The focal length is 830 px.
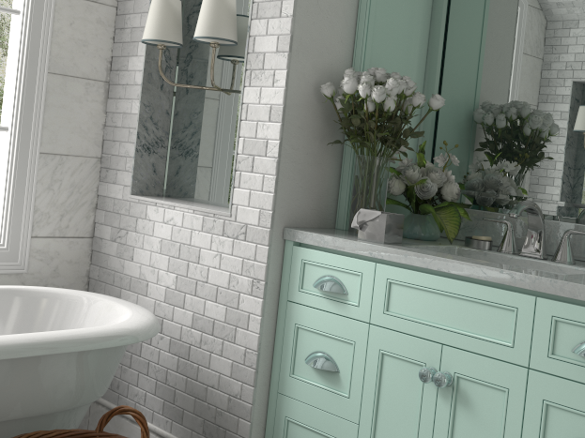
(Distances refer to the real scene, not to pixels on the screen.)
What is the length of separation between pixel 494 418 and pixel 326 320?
2.35ft

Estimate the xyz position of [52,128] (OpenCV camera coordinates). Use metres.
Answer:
(-1.10, -0.42, 3.76)

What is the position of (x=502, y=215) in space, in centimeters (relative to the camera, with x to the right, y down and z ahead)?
(84, -2, 334)

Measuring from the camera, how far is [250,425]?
10.5 feet

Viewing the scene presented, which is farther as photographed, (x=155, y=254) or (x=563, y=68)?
(x=155, y=254)

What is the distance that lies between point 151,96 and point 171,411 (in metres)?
1.40

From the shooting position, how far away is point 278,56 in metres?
3.13

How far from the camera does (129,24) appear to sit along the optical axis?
3839 mm

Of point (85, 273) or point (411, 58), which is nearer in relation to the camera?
point (411, 58)

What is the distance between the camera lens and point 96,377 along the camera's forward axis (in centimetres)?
292

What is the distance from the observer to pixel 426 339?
2.73m

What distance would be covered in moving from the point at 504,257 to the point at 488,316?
0.55m

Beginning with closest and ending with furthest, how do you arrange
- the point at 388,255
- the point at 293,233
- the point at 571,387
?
the point at 571,387 < the point at 388,255 < the point at 293,233

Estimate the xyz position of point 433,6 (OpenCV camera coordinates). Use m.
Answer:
(0.61, -0.93, 3.58)

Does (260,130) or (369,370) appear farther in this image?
(260,130)

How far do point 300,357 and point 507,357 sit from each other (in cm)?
87

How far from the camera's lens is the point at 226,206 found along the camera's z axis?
3.60 m

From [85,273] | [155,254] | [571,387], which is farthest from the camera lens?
[85,273]

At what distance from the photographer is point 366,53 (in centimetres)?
331

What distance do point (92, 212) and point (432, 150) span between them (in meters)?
1.63

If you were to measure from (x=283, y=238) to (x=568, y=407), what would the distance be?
48.1 inches

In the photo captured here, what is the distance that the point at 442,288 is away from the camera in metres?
2.69

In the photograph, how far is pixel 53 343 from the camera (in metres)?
2.67
